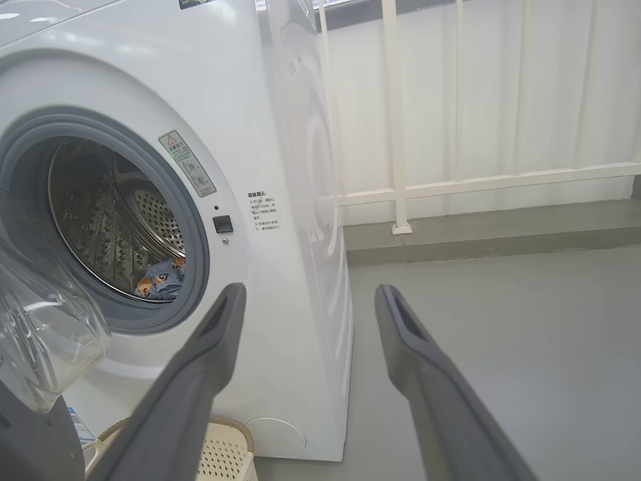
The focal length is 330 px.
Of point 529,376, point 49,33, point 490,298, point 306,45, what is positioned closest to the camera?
point 49,33

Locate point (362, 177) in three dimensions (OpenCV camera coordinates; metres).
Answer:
(0.137, -0.209, 1.090)

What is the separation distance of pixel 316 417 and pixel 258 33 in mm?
500

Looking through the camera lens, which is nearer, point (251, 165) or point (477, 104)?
point (251, 165)

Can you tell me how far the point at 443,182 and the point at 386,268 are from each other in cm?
33.4

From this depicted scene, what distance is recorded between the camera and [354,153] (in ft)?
3.460

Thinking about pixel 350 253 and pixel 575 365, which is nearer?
pixel 575 365

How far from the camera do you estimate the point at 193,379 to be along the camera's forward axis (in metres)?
0.068

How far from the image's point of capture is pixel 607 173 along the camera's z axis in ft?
3.381

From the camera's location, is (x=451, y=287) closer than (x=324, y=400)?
No

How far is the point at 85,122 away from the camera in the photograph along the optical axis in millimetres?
357

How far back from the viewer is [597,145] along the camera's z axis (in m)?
1.033

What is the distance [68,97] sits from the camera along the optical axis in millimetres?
348

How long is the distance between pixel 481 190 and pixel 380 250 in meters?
0.421

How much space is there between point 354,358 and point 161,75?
0.665m

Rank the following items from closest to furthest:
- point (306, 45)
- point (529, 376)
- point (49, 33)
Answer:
point (49, 33)
point (306, 45)
point (529, 376)

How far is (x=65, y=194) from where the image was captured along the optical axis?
54.1 centimetres

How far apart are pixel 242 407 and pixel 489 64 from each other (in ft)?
3.494

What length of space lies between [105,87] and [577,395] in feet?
2.899

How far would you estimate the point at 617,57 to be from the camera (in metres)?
0.918

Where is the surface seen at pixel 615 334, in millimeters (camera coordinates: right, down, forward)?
(641, 204, 729)

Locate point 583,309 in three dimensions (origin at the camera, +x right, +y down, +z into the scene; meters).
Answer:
(0.633, 0.167, 0.813)

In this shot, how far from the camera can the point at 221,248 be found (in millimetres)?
412
